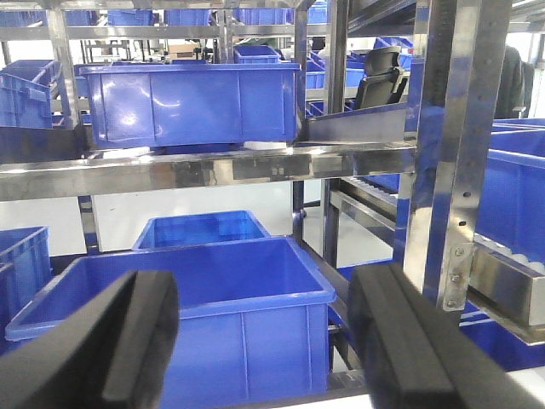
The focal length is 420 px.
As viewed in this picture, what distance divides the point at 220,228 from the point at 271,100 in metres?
0.562

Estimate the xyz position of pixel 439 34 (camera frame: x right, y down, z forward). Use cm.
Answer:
(22.7, -19.4, 54.3)

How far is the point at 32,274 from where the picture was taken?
1103 mm

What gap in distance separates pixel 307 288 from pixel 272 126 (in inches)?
15.14

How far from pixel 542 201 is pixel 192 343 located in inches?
22.32

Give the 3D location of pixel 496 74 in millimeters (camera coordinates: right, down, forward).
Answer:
(327, -155, 592)

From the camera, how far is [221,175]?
1.754 feet

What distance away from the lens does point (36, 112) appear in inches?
41.16

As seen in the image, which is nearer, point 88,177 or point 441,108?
point 88,177

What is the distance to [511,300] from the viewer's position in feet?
1.991

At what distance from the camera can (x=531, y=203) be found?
0.665 m

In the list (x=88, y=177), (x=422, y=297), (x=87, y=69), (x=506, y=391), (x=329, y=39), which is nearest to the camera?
(x=506, y=391)

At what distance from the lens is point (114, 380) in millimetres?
79

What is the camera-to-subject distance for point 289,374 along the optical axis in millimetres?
647

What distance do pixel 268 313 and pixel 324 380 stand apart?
0.469 ft

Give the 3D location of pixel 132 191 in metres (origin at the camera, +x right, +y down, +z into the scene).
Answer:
(-0.161, 0.007, 0.525)

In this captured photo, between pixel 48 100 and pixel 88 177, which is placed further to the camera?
pixel 48 100

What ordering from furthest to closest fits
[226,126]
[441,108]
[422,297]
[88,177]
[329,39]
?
[329,39], [226,126], [441,108], [88,177], [422,297]

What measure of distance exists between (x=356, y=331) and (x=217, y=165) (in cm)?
43.5

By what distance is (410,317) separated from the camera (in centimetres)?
9.0

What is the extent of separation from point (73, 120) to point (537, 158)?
1059 mm

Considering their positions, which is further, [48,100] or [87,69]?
[48,100]

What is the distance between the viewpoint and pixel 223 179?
0.536 meters
